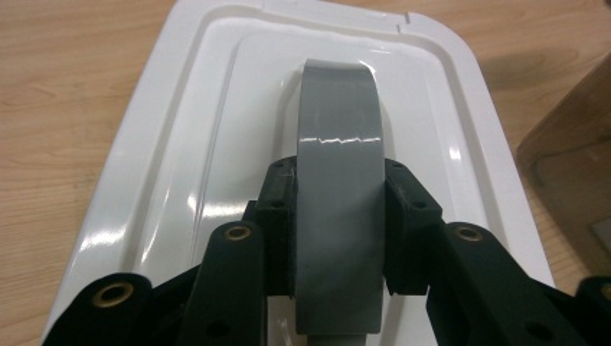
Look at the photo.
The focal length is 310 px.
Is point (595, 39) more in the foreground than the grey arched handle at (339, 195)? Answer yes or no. no
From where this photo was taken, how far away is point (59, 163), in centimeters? The camera is 20.5 centimeters from point (59, 163).
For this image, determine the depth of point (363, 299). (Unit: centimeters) 8.8 centimeters or so.
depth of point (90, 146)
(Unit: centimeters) Maybe 21.2 centimeters.
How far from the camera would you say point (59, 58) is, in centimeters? It's about 24.6 centimeters away.
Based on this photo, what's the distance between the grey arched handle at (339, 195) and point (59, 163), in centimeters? ~20.8 centimeters
